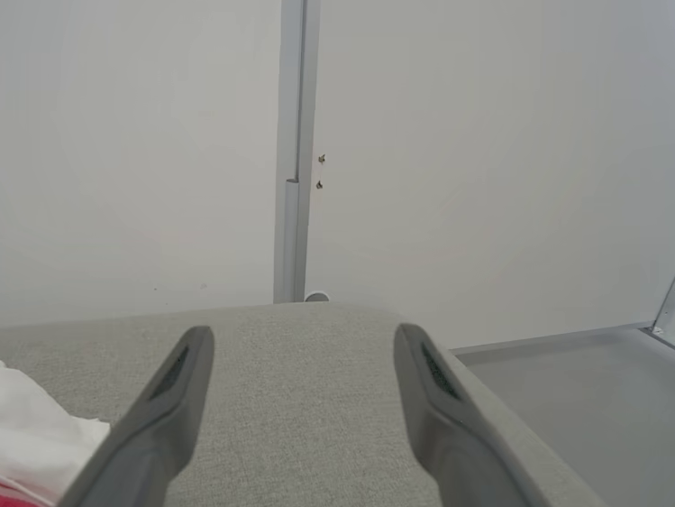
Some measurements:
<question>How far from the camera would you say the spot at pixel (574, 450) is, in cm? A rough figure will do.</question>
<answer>Depth: 94 centimetres.</answer>
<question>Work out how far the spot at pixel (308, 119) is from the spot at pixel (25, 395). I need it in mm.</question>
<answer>Straight line: 478 millimetres.</answer>
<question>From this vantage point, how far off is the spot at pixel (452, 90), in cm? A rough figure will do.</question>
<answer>It's roughly 69 centimetres from the lens.</answer>
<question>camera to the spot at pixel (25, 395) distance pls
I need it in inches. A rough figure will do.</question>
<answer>Roughly 8 inches from the viewpoint.</answer>
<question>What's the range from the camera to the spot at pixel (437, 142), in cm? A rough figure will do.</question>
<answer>It's 71 centimetres away.</answer>
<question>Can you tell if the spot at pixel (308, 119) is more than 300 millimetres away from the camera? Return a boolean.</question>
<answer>true</answer>
